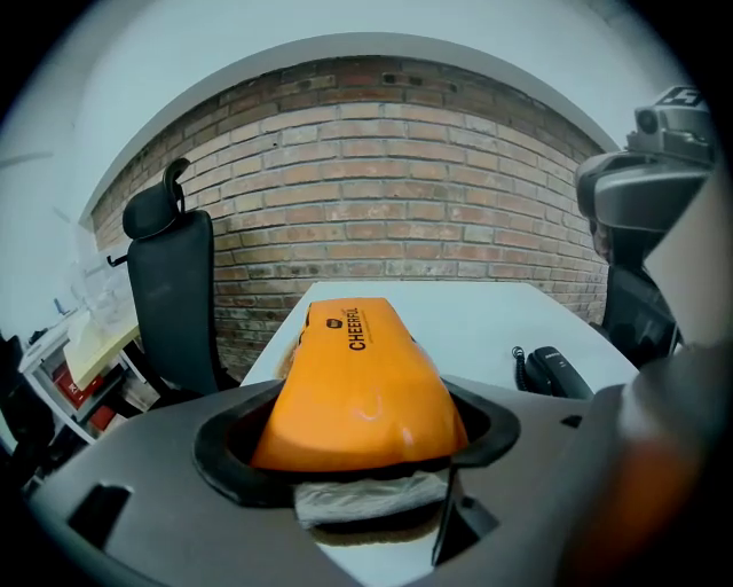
**Question:** Which has the larger distance to the camera, the point at <225, 357> or the point at <455, 366>? Answer in JSON.
**Answer:** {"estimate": "point at <225, 357>"}

**Question:** closer one? the point at <250, 300> / the point at <294, 209>
Answer in JSON.
**Answer:** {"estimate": "point at <294, 209>"}

**Question:** closer one? the point at <296, 261> / the point at <237, 334>
Answer in JSON.
**Answer:** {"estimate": "point at <296, 261>"}

**Question:** Compute the norm of the vector from the point at <294, 209> to the point at <296, 261>. Report lengths in inches. Answer in JSON.
**Answer:** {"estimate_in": 6.4}

**Question:** Say the depth of the point at <274, 305>. Report lengths in inches. Answer in JSON.
**Answer:** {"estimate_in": 23.6}

